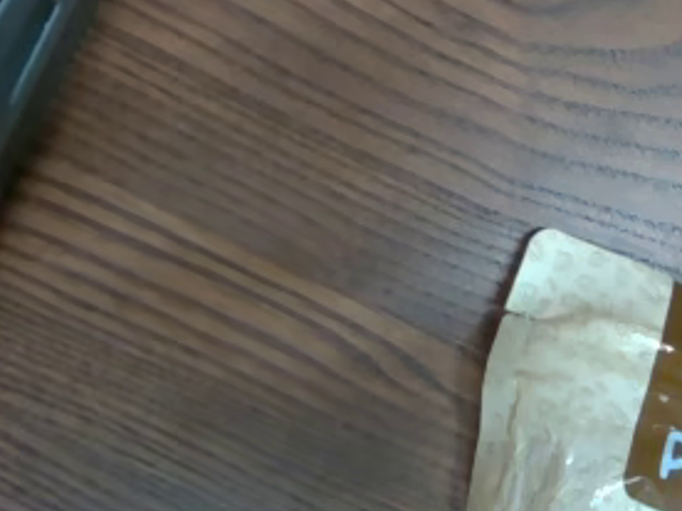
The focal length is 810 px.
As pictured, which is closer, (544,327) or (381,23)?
(544,327)

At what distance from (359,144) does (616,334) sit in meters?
0.090

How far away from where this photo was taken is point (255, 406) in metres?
0.239

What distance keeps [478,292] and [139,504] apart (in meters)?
0.116

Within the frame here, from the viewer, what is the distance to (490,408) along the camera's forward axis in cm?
21.5

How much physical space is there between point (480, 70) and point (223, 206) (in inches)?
3.26

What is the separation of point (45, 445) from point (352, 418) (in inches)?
3.43

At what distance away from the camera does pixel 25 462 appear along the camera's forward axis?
9.67 inches

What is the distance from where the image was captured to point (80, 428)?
24.4cm

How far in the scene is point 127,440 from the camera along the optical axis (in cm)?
24.3

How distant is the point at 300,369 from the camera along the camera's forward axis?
0.238 metres

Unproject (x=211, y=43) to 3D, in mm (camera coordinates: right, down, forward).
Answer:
(-34, -59, 239)

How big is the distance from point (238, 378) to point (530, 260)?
9.1cm

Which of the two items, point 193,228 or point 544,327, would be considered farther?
point 193,228

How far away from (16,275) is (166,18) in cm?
8.3

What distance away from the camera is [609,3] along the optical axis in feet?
0.747

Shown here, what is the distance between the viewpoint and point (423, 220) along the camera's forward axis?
234 mm

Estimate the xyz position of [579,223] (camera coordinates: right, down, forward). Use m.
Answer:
(0.070, -0.010, 0.229)

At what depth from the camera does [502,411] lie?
212mm

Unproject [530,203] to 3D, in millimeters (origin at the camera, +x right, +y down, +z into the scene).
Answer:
(55, -15, 230)
